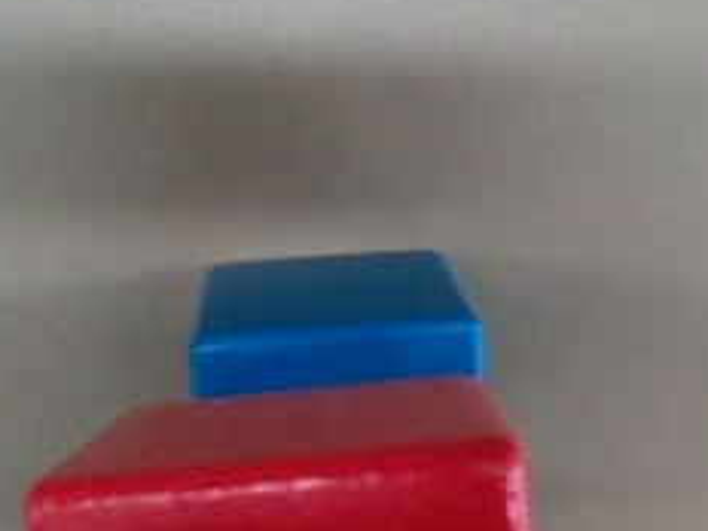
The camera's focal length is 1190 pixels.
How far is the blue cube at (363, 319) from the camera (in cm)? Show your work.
Physical size: about 4.7 cm
Edges: (193, 332), (470, 311)
Size in pixels = sqrt((470 - 193)^2 + (332 - 311)^2) = 278 px
Distance from the camera = focal length * physical size / size in pixels = 1190 * 4.7 / 278 = 20.1 cm
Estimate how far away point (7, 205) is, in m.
0.232
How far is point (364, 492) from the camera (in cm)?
11.8
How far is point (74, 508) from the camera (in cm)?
11.8
